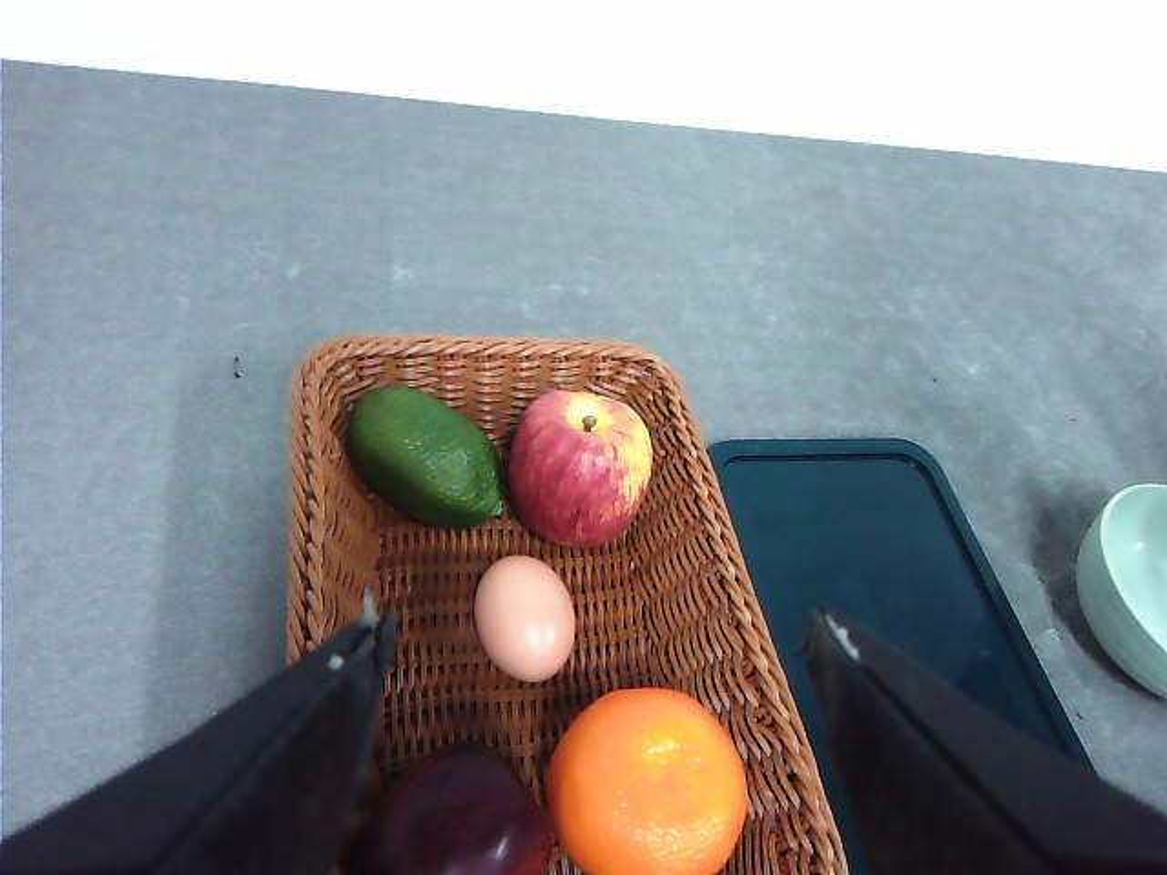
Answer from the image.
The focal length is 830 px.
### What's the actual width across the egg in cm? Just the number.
4.3

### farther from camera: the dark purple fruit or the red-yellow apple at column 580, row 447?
red-yellow apple

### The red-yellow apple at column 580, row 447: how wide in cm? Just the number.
6.7

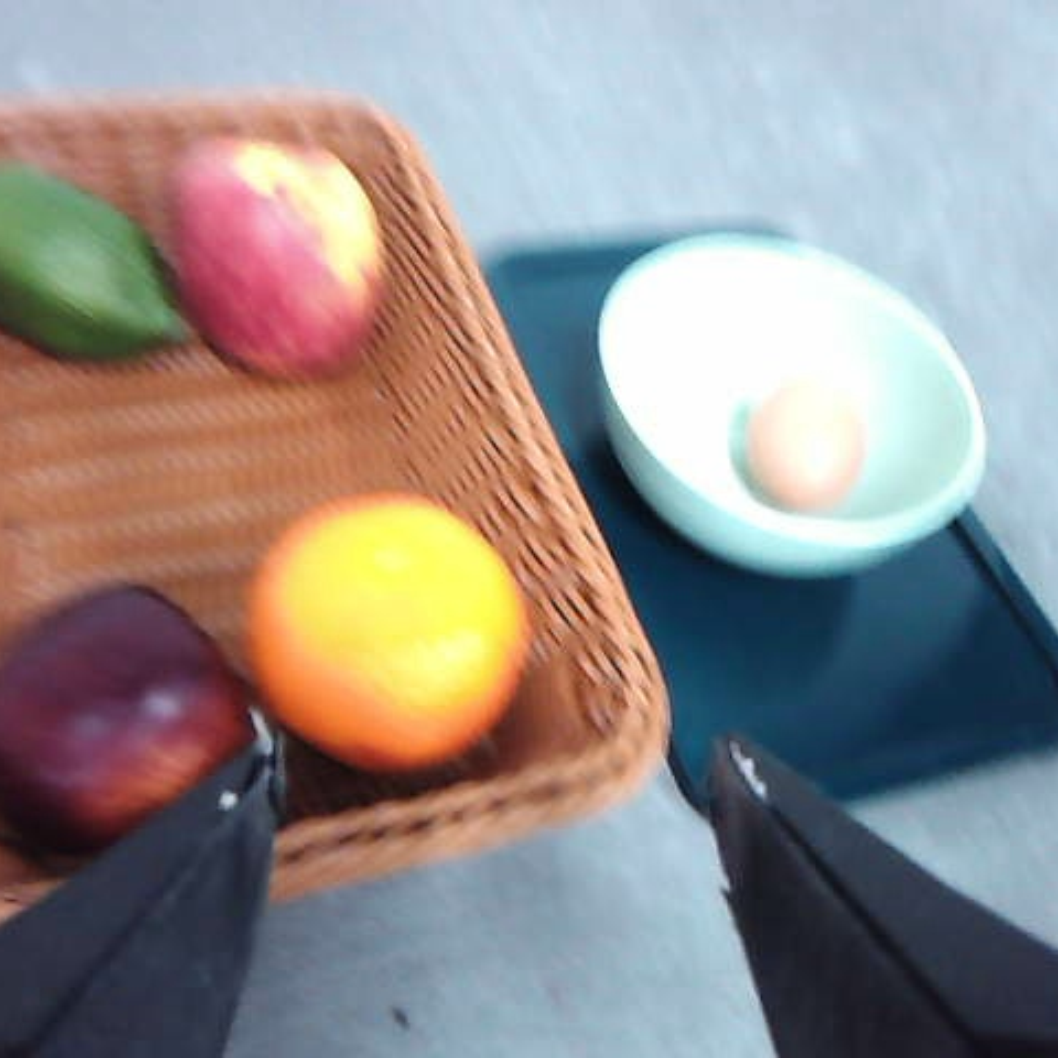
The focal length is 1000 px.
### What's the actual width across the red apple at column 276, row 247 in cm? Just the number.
6.9

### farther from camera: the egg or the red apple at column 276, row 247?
egg

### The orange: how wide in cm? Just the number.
7.7

